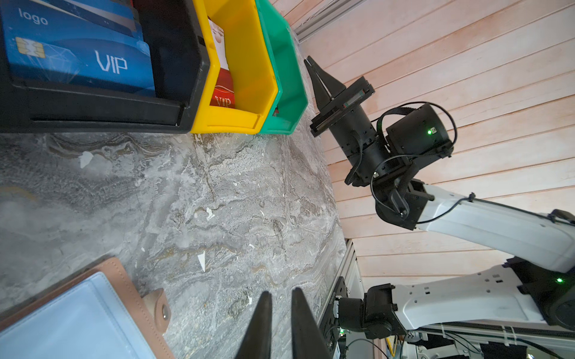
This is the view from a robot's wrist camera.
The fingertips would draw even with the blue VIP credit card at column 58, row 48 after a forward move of 10.2 cm.
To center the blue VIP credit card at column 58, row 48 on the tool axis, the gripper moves 14.9 cm to the left and 10.5 cm up.
